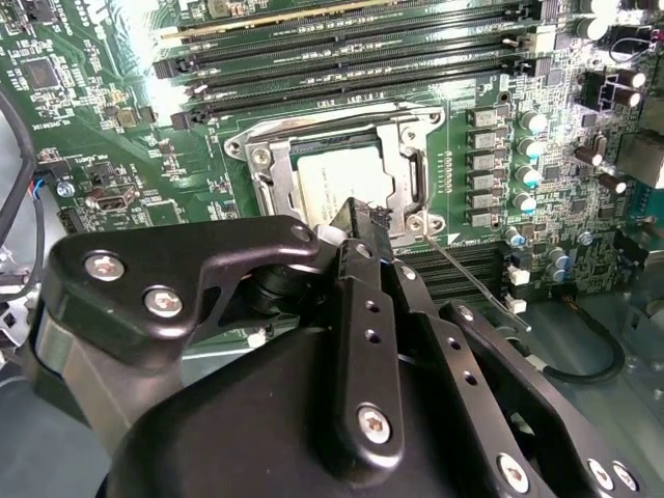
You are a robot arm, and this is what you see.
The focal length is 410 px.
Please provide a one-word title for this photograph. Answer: Motherboard
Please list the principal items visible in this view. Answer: A black robotic hand, a green circuit board, a processor socket, memory slots and cables are visible.
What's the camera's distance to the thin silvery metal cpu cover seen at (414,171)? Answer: 19.7 cm.
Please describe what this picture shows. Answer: A black mechanical hand with jointed fingers is positioned over a green computer circuit board that has a processor seated in a metal-framed socket.
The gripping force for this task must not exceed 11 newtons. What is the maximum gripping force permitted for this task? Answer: The maximum permitted gripping force is 11 newtons.
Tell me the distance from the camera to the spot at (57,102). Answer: 18.0 cm.
